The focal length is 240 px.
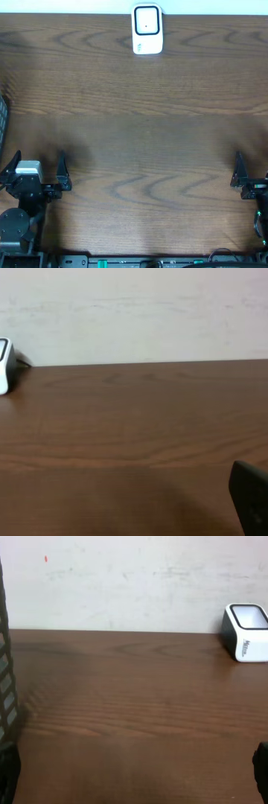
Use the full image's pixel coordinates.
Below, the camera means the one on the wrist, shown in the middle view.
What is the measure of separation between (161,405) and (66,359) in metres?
0.28

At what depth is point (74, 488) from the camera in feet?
0.96

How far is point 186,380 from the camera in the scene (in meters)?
0.56

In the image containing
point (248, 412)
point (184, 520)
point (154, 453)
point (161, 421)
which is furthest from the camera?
point (248, 412)

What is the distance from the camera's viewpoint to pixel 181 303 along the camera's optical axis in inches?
22.34

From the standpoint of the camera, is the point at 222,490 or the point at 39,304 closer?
the point at 222,490

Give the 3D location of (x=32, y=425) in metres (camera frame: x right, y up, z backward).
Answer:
(-0.172, -0.040, -0.392)

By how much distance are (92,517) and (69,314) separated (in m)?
0.45

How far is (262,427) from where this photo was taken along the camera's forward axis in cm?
42.4

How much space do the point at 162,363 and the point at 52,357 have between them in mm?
279

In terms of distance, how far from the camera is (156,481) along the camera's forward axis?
1.017ft

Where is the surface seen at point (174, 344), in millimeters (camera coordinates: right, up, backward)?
(96, 141, -616)

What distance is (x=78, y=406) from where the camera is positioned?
0.45 meters

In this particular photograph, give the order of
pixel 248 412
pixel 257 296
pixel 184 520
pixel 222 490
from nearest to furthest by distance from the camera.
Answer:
pixel 184 520
pixel 222 490
pixel 248 412
pixel 257 296

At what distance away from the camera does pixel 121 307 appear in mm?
553

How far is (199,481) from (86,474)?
5.64 inches

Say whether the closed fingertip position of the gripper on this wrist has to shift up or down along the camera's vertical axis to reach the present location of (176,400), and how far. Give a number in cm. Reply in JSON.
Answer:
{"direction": "up", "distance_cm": 3.7}

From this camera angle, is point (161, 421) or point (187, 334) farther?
point (187, 334)

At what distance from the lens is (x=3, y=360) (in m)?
0.45

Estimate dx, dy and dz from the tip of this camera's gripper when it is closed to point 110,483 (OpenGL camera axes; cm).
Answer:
(-1.6, -6.8, -20.9)

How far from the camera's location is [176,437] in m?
0.39

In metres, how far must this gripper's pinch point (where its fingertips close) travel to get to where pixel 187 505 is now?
0.22

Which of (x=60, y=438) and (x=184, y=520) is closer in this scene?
(x=184, y=520)

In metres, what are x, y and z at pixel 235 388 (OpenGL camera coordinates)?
(0.206, 0.027, -0.530)

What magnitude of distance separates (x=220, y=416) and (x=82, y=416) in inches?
9.48

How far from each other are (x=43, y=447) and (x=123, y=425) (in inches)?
5.29

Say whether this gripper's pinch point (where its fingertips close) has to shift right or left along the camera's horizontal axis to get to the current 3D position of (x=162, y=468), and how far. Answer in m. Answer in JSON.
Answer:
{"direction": "right", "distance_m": 0.051}
